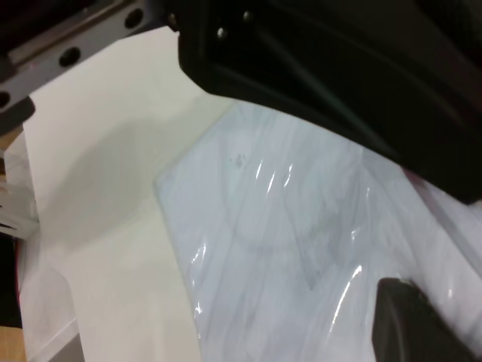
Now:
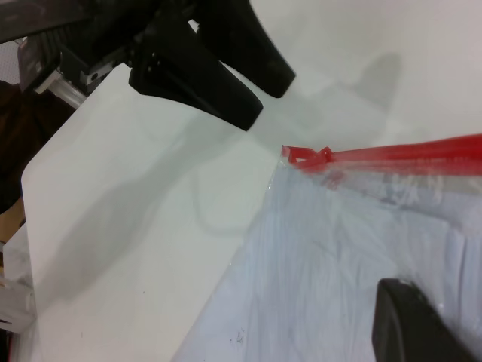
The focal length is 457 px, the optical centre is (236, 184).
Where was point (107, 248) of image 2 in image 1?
[111, 148]
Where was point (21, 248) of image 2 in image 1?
[22, 155]
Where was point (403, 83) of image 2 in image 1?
out of view
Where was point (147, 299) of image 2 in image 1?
[157, 201]
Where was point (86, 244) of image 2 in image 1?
[88, 144]
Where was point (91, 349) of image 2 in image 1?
[98, 253]
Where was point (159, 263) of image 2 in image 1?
[169, 164]
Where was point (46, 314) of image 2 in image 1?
[48, 217]
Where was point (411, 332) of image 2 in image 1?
on the gripper
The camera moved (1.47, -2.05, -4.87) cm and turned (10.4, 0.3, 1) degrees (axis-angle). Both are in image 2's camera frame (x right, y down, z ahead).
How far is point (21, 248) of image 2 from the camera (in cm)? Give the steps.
In image 1: (22, 155)
Lens distortion: small
With the camera's turn undone = (22, 155) rotated by (-10.4, -0.3, -1) degrees = (18, 242)
Parallax in y = 242 - 248 = -6 px, too small to triangulate
Depth ≈ 134.5 cm
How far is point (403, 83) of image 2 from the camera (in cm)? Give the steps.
In image 1: out of view, so can't triangulate
Depth ≈ 36.6 cm
